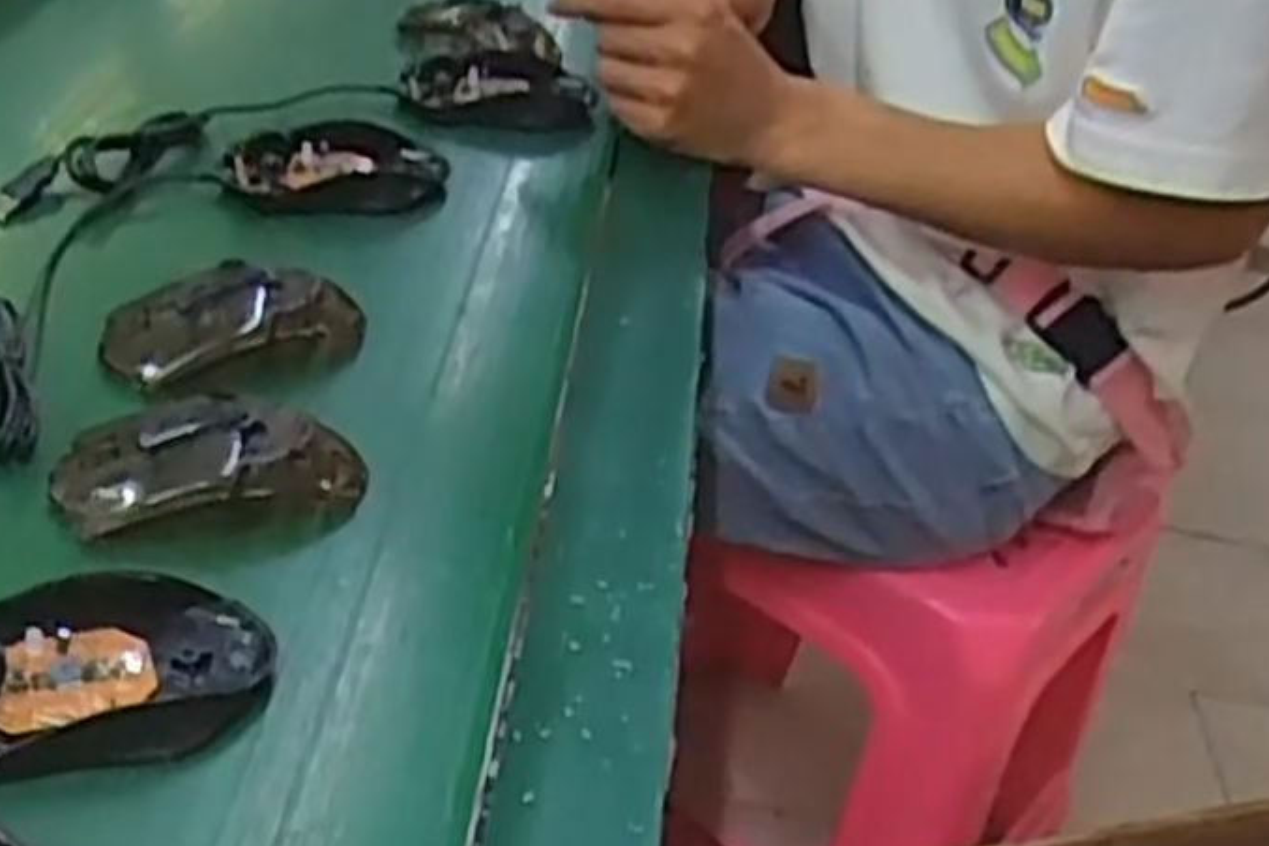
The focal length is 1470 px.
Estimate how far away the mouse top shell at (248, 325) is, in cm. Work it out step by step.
Edges: (98, 354), (364, 313)
Actual span ≈ 11.1 cm
Apparent span = sqrt((364 - 98)^2 + (354 - 313)^2) = 269 px
Distance = focal length * actual span / apparent span = 1470 * 11.1 / 269 = 60.7 cm
